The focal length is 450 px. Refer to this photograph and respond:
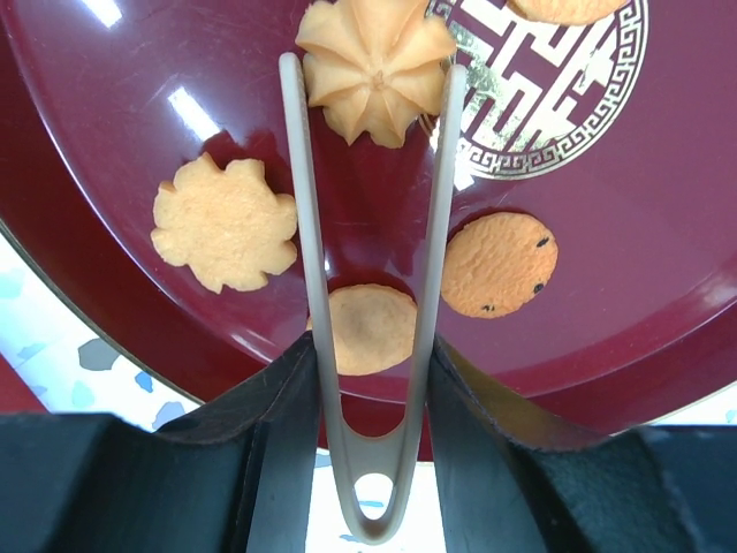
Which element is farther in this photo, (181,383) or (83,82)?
(181,383)

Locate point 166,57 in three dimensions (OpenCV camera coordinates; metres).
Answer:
(-0.057, -0.061, 0.121)

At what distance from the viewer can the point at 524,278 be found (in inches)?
6.41

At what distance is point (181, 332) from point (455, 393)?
10.7 cm

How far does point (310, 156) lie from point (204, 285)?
0.187ft

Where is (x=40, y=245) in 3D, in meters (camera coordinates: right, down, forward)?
(-0.094, -0.011, 0.126)

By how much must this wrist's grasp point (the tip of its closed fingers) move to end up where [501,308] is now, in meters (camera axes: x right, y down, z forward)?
(0.048, -0.009, 0.020)

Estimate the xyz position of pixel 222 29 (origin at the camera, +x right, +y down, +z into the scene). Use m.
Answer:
(-0.041, -0.068, 0.119)

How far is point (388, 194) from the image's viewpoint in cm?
14.8

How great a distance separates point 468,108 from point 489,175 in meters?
0.023

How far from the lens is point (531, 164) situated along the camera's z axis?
0.147 metres

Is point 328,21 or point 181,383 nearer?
point 328,21

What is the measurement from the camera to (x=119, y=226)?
0.474 ft

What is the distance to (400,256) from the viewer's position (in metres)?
0.161

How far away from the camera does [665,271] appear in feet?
0.579

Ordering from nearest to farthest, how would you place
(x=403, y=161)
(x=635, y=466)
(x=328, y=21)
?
(x=635, y=466) → (x=328, y=21) → (x=403, y=161)

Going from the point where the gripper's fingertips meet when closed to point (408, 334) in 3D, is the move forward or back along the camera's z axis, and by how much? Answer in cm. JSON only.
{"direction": "forward", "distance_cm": 2.2}

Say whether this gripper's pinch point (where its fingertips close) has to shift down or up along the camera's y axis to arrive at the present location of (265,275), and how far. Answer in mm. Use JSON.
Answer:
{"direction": "up", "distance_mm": 20}

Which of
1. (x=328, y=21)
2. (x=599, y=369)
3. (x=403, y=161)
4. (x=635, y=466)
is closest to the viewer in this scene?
(x=635, y=466)

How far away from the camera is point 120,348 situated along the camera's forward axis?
14.1 centimetres

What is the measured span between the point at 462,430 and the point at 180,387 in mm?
107

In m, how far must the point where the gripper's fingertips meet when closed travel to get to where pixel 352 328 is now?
0.019

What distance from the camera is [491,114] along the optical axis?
0.450ft

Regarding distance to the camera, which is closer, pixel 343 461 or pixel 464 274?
pixel 343 461

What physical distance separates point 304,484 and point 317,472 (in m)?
0.130

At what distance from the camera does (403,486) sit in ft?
0.441

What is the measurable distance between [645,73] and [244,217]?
0.420 ft
